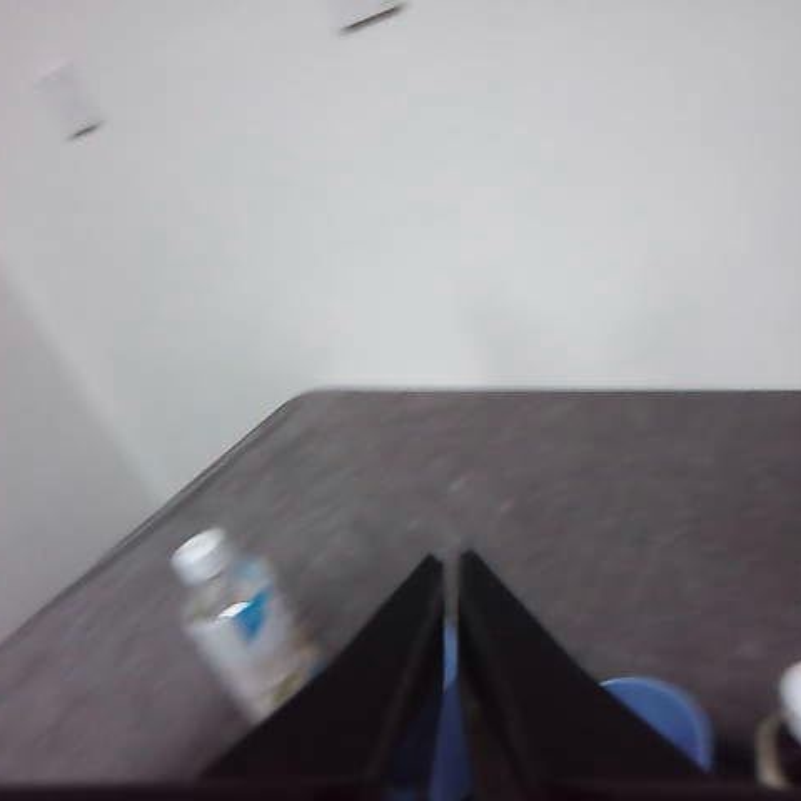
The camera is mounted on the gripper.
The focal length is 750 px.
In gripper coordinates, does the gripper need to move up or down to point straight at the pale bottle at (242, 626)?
Down.
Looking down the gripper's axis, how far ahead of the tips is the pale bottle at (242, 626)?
Approx. 28.7cm.
